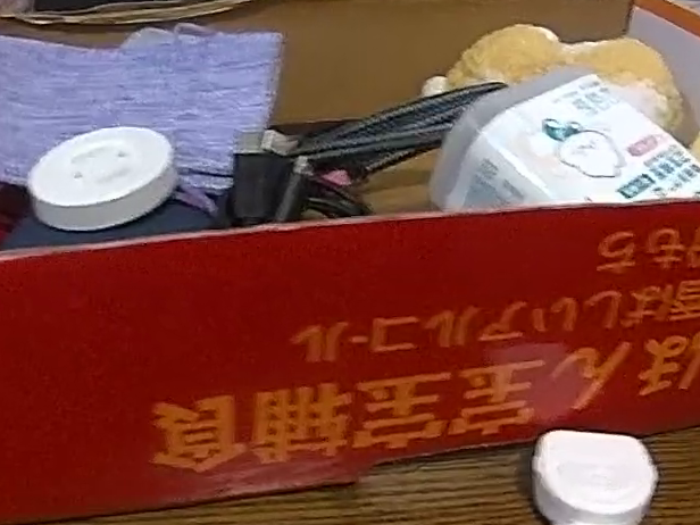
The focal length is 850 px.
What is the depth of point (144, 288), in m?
0.15
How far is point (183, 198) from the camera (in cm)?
23.0
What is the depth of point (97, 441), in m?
0.17
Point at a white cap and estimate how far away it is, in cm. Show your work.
Position in the image: (111, 176)
Endpoints: (29, 195), (172, 163)
Size in the image = √((172 - 29)² + (195 - 163)²) = 147 px
Actual size ≈ 4.0 cm
Depth = focal length · actual size / size in the image = 850 · 4.0 / 147 = 23.1 cm
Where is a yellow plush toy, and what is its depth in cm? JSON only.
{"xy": [516, 53], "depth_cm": 32.7}
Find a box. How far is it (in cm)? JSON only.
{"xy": [17, 386], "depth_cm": 15.8}
